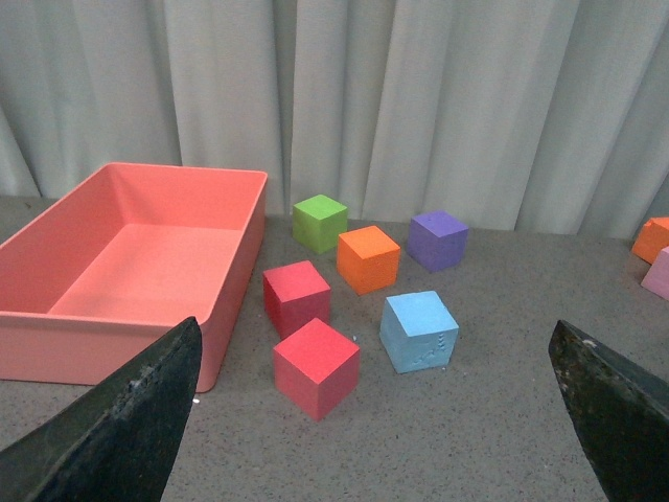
In the camera picture, the jaws need to travel toward the red block at pixel column 317, row 361 by going down.
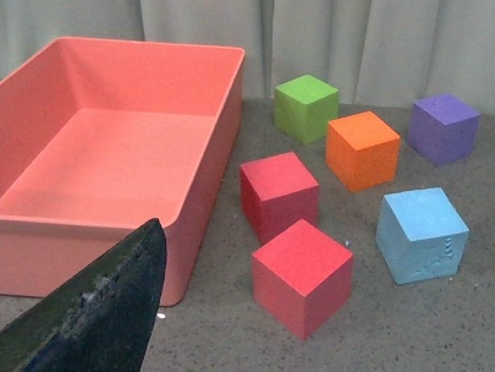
In the camera picture, the jaws need to travel toward the red block at pixel column 303, row 269 by going down.
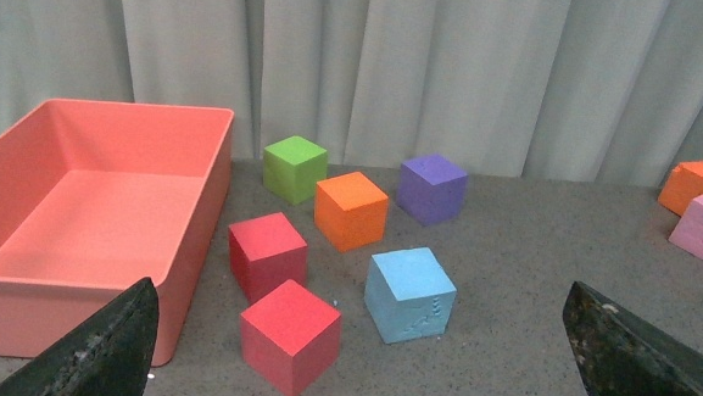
In the camera picture, the jaws need to travel toward the red block at pixel column 290, row 332 by going down.
